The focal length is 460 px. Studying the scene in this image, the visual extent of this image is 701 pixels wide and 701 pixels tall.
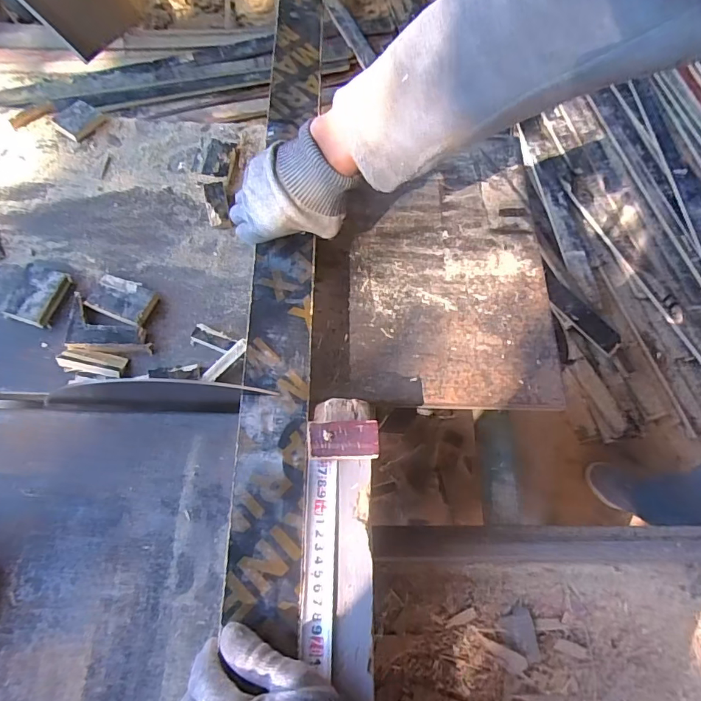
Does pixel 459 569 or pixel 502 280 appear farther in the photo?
pixel 502 280

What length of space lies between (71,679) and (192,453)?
0.197m

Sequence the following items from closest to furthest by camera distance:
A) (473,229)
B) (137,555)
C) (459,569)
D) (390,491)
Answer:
(137,555) → (459,569) → (473,229) → (390,491)

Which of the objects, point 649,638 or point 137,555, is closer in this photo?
point 137,555

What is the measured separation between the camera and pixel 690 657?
48.6 cm

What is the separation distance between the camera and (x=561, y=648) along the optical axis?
0.466 metres

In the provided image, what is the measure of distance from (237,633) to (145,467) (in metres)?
0.178

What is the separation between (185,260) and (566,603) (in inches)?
21.71

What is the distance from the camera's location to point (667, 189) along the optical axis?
5.207ft

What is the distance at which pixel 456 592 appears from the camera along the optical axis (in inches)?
18.30

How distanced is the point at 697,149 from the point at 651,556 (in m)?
1.742

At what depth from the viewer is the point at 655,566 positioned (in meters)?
0.491

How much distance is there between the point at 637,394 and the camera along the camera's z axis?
125.7cm

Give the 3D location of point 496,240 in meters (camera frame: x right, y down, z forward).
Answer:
(0.183, -0.138, 0.573)

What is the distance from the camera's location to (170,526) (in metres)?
0.420

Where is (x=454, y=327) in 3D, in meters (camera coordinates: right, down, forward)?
(0.120, -0.027, 0.525)

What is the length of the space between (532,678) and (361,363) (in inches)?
14.08

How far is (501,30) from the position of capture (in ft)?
0.989

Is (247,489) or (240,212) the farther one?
(240,212)

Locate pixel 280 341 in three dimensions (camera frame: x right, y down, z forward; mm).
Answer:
(-68, -9, 444)

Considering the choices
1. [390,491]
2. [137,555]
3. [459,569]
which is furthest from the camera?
[390,491]

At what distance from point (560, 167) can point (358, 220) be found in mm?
1307

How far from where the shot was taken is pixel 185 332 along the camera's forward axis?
0.494 meters
